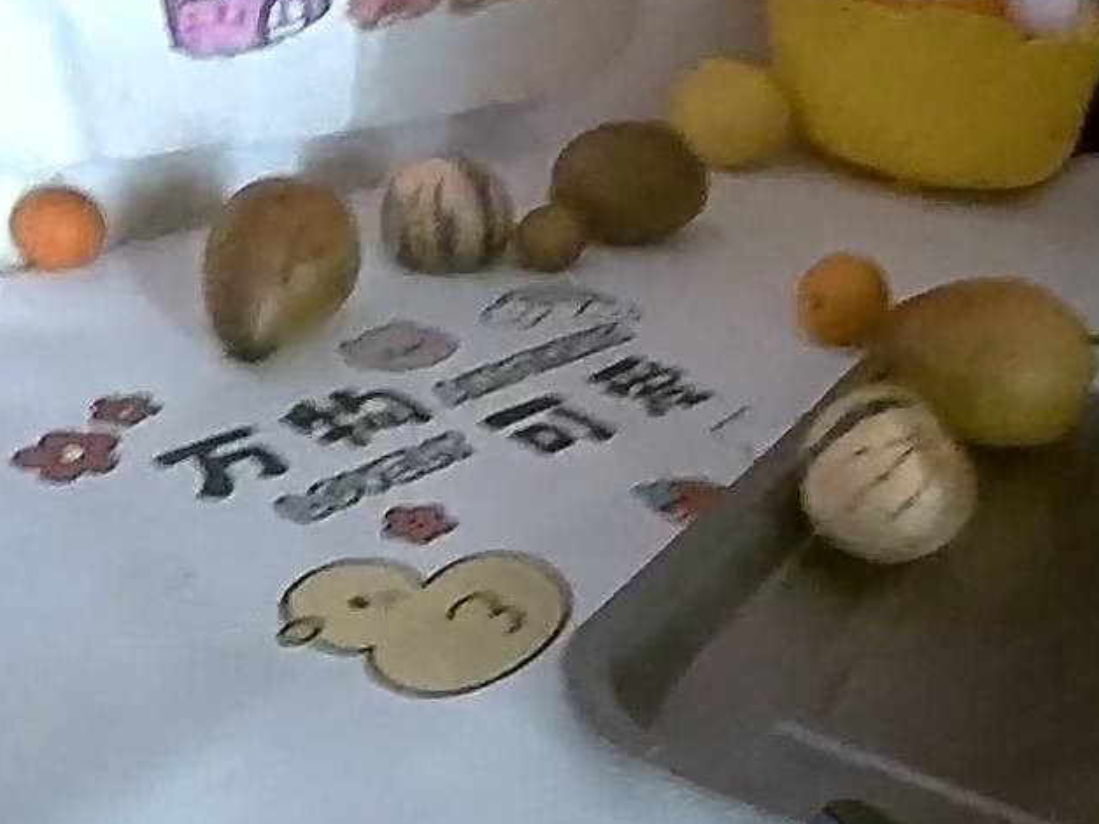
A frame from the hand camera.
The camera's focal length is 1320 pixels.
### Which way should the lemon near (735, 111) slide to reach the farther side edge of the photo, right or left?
left

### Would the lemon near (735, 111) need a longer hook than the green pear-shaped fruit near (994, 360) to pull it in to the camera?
yes

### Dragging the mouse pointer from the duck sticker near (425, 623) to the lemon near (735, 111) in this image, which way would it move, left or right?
right

